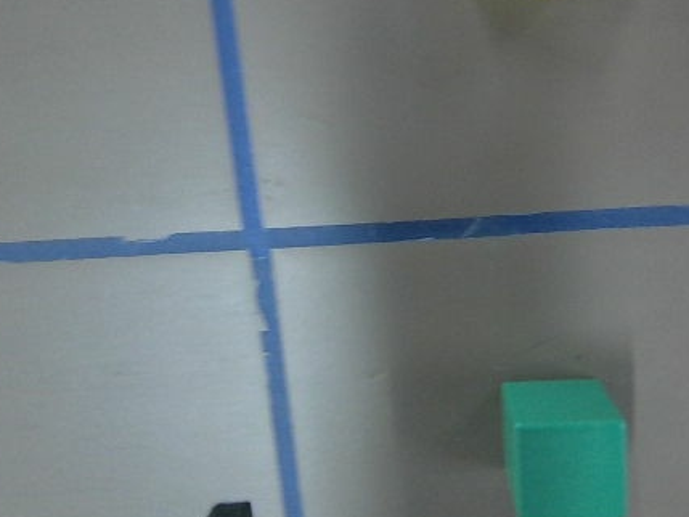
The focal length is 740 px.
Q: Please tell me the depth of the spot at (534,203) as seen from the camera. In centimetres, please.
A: 38.3
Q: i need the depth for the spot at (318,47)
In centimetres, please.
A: 37.8
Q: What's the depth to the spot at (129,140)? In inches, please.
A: 15.7
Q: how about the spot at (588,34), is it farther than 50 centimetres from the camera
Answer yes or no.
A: No.
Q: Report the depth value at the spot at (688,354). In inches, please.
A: 15.4
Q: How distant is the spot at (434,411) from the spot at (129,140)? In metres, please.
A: 0.218
